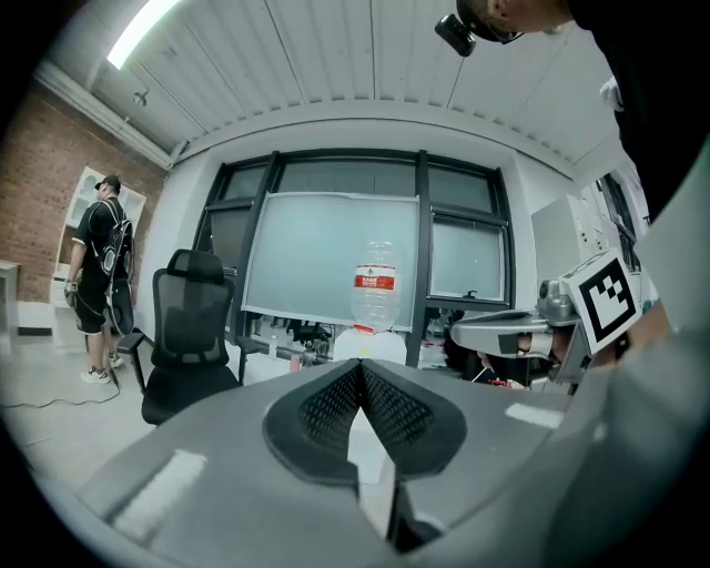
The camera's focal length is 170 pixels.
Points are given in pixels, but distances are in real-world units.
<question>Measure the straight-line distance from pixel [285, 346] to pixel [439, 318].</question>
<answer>1.44 m</answer>
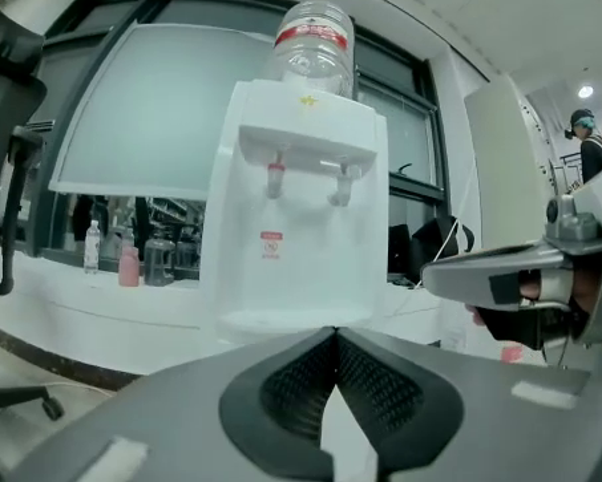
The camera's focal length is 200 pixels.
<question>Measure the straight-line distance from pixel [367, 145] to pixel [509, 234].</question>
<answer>1.25 m</answer>
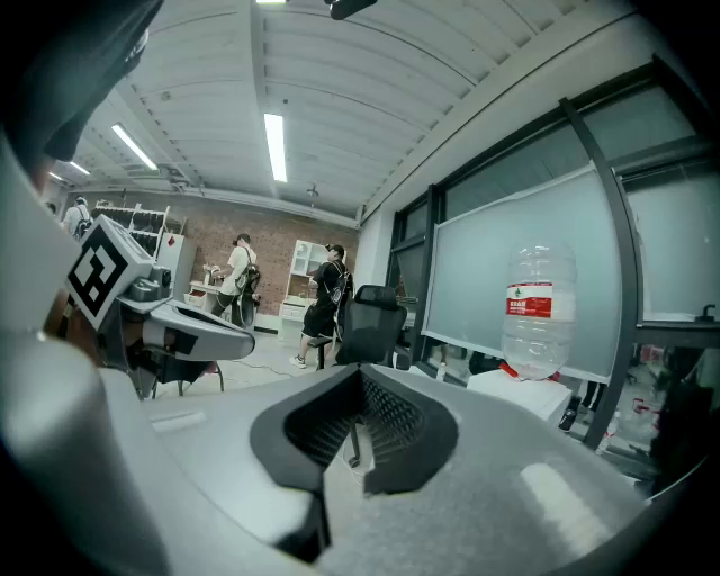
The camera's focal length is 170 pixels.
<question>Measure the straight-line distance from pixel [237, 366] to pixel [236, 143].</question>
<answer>2.88 m</answer>
